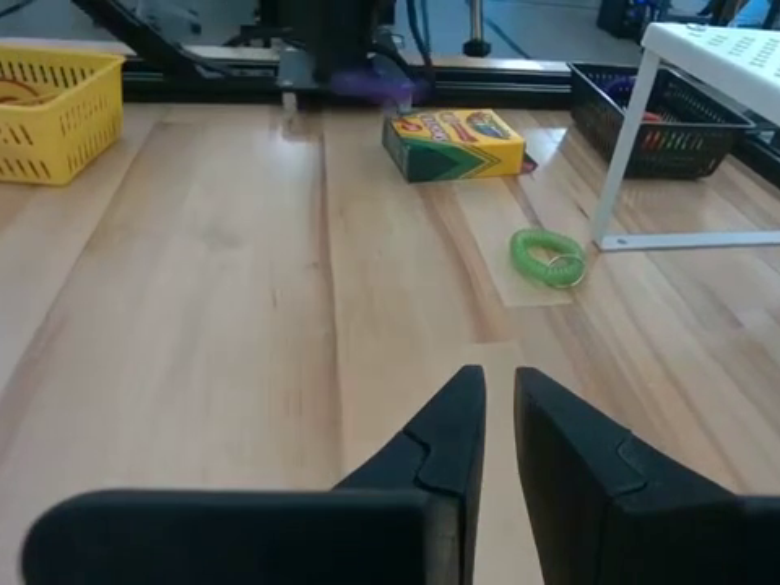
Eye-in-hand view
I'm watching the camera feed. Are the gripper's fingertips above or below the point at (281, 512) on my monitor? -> above
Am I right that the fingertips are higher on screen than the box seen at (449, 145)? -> no
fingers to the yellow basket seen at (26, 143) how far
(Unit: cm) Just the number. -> 36.3
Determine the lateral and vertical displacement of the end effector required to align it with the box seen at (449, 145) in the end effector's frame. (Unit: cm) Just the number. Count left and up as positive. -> [+1.7, +2.3]
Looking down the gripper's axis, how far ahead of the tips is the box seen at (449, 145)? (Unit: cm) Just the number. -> 31.3
